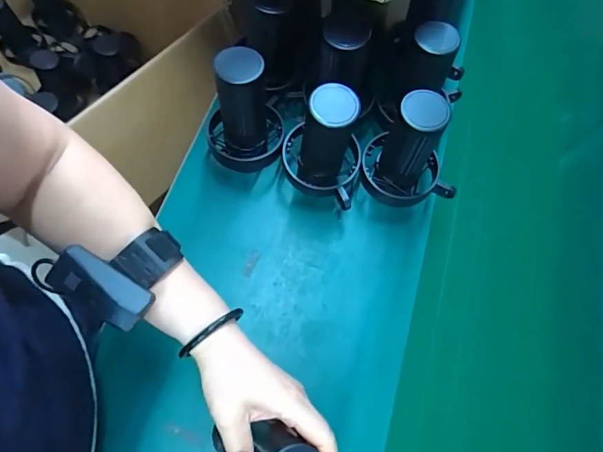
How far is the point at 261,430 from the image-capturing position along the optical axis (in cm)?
35.6

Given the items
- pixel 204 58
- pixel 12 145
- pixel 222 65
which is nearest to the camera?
pixel 12 145

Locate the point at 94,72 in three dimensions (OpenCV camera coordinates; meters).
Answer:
(-0.467, -0.349, 0.938)

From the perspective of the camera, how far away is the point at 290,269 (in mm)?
529

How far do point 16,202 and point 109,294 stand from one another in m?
0.10

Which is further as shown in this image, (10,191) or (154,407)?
(154,407)

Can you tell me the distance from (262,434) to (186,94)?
567 mm

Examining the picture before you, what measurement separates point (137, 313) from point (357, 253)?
32.4cm

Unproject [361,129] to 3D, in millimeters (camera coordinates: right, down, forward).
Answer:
(85, -136, 587)

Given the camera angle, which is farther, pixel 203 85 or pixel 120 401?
pixel 203 85

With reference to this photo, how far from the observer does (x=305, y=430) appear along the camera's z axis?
0.31 m

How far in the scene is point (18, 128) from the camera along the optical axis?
0.900ft

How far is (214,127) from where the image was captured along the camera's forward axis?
0.54m

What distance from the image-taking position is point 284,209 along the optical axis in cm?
56.2

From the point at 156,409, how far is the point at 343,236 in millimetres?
303

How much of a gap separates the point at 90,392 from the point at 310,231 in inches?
12.06

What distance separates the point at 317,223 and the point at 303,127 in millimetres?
127

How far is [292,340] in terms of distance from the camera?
0.49 metres

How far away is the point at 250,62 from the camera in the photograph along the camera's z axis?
44.0 cm

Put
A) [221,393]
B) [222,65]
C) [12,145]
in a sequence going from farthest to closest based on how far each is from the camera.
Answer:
[222,65]
[221,393]
[12,145]

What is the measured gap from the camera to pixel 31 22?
38.81 inches

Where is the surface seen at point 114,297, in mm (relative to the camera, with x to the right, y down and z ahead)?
(-126, 48, 278)

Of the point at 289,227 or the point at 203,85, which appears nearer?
the point at 289,227
